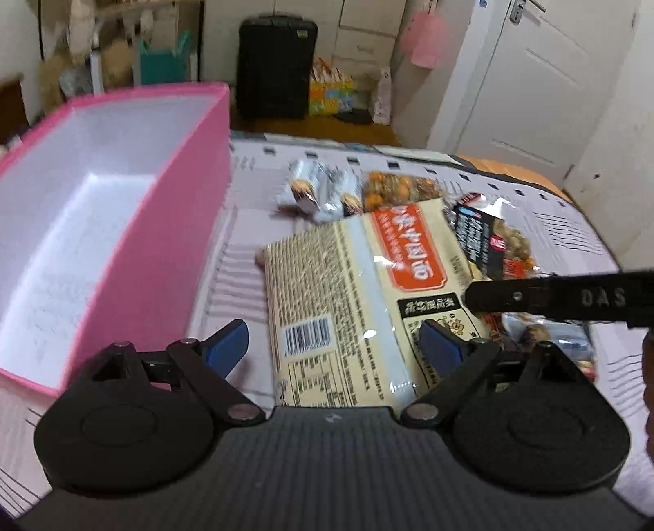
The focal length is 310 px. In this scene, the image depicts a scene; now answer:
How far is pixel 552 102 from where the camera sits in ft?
3.371

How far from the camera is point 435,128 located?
117.5cm

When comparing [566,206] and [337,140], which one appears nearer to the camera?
[566,206]

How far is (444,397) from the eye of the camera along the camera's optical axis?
0.211ft

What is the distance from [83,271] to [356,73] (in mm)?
1684

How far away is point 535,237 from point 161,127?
1.536 feet

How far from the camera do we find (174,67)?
1058mm

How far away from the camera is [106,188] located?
0.284m

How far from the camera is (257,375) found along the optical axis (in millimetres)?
184

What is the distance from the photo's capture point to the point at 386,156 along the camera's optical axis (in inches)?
16.48

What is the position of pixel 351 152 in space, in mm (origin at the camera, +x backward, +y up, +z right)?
(-408, 137, 29)

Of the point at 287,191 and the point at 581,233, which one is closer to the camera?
the point at 287,191

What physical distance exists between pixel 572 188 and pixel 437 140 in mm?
961

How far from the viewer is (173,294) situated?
0.565 ft

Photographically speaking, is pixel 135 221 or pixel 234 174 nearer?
pixel 135 221

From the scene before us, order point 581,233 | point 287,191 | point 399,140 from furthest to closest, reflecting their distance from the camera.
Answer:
point 399,140, point 581,233, point 287,191

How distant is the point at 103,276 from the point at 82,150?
0.296 m

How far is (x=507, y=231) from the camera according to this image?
0.950ft

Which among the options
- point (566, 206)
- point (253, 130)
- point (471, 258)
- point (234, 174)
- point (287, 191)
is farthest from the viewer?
point (253, 130)

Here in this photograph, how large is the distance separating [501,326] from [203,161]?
0.860 feet

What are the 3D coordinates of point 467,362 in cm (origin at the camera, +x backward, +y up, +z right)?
(-8.0, -3.3, 4.0)

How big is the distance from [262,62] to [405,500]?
149.1cm

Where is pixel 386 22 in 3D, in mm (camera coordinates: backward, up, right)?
(-1295, 1243, 300)
